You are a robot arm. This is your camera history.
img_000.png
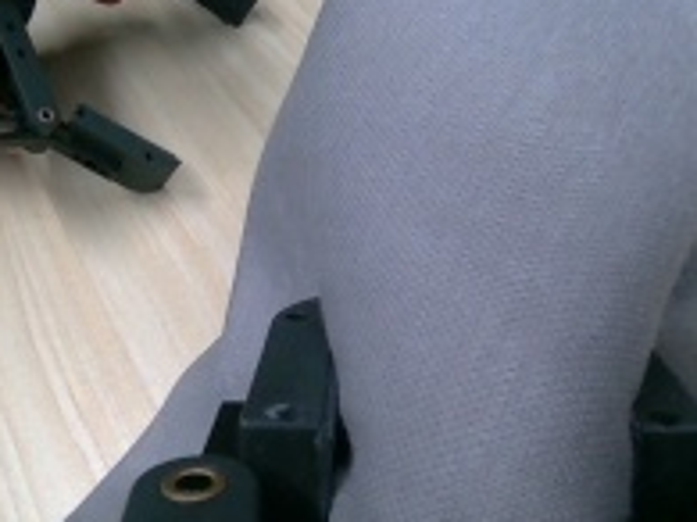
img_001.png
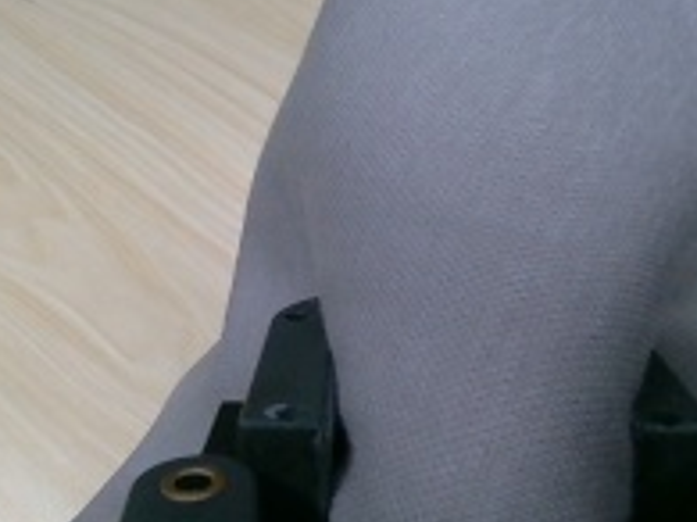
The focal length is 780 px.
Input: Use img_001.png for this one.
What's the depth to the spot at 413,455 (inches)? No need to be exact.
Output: 3 inches
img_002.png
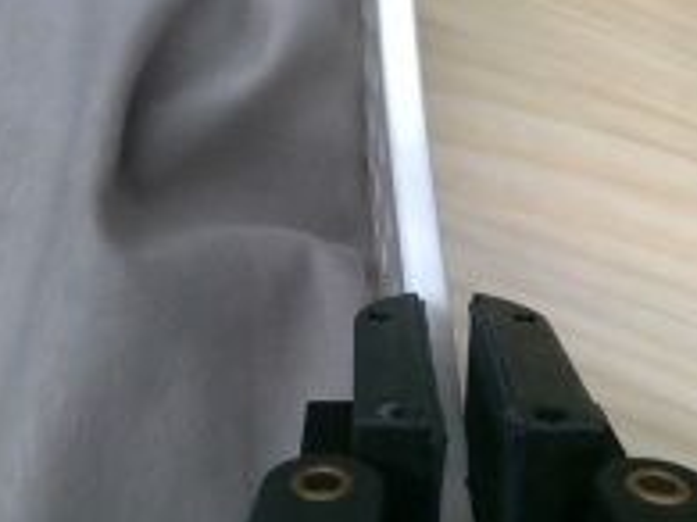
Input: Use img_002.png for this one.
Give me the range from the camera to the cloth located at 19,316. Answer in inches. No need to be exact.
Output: 7 inches
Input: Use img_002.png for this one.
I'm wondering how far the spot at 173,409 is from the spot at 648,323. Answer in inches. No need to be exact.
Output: 4 inches
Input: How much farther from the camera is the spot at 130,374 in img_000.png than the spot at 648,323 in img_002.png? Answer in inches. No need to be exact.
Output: 3 inches
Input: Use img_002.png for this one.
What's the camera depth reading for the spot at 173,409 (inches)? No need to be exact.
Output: 7 inches
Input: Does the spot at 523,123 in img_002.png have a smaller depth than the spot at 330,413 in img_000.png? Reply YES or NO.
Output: NO
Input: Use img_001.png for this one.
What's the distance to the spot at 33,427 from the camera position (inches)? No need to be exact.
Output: 12 inches
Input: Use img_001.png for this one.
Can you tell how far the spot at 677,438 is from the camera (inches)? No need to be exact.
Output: 3 inches
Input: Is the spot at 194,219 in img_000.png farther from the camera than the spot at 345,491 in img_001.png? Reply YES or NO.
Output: YES
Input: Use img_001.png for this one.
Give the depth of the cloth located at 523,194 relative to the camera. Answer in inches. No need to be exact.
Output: 3 inches
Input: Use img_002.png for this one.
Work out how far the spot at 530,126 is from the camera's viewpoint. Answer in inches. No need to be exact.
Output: 8 inches
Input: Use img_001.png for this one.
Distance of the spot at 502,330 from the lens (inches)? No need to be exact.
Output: 3 inches
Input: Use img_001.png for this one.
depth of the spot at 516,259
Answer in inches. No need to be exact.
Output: 3 inches
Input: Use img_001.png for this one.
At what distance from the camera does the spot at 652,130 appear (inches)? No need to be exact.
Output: 3 inches
